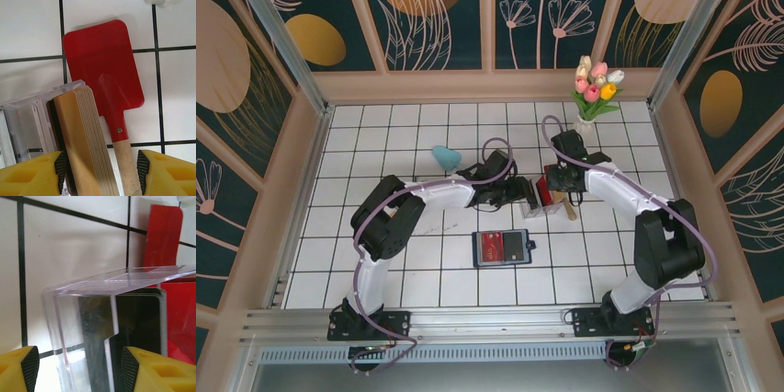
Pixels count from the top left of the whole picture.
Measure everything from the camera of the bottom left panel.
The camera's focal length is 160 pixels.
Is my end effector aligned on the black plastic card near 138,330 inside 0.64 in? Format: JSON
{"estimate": false}
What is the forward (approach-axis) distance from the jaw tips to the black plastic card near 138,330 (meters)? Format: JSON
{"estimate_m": 0.008}
